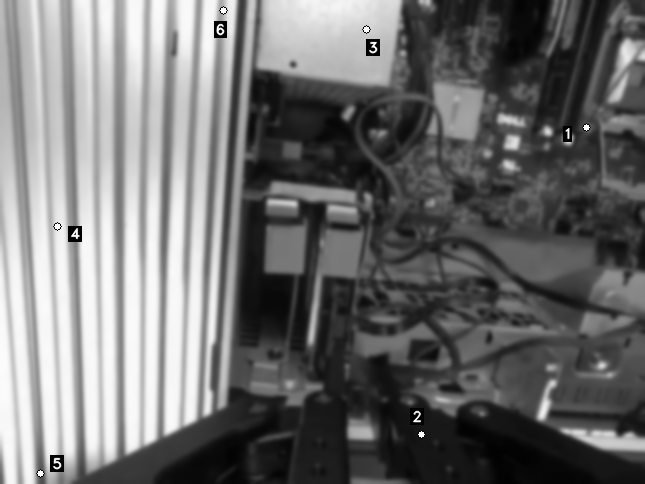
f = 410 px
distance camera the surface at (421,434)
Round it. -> ~0.09 m
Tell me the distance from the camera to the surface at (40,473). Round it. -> ~0.39 m
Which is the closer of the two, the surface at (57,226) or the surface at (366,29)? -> the surface at (366,29)
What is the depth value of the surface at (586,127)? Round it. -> ~0.35 m
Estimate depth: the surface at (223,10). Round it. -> ~0.32 m
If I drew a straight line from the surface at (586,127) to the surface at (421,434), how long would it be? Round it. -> ~0.37 m
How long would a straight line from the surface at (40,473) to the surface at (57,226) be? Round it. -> ~0.25 m
